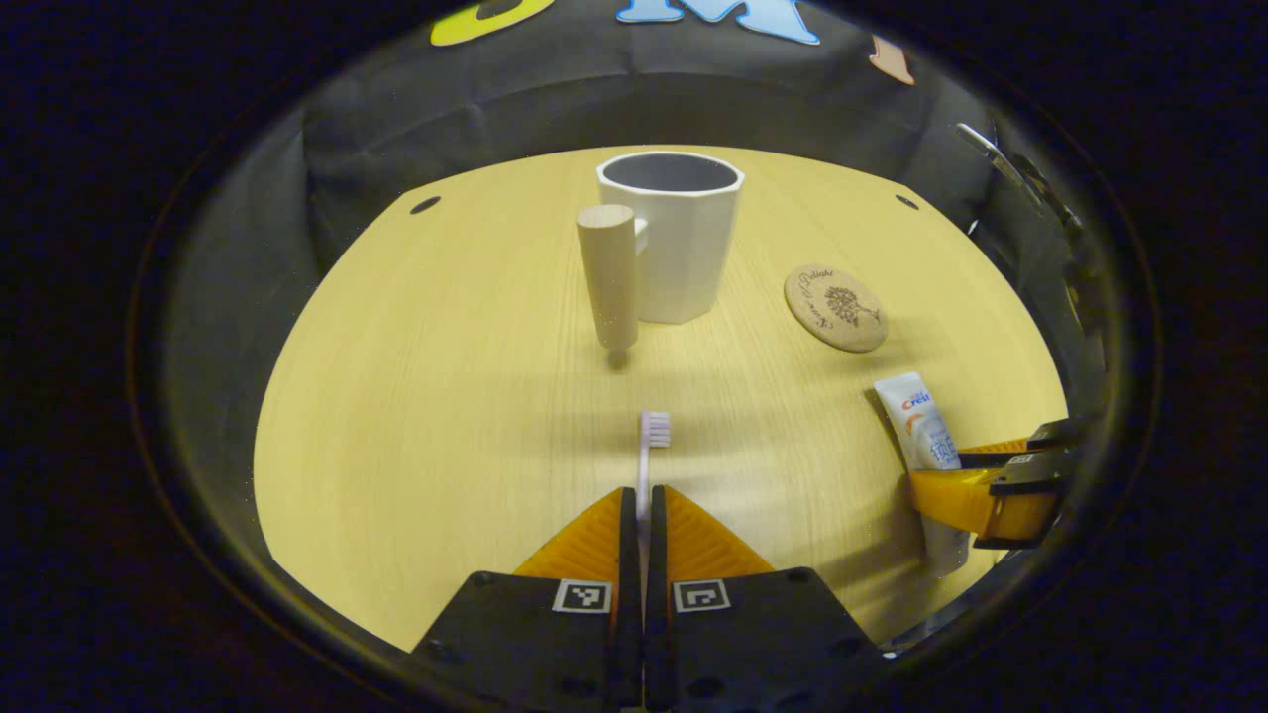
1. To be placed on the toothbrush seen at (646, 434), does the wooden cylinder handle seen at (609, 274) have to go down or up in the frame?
down
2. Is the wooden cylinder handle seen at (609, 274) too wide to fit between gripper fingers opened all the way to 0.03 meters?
no
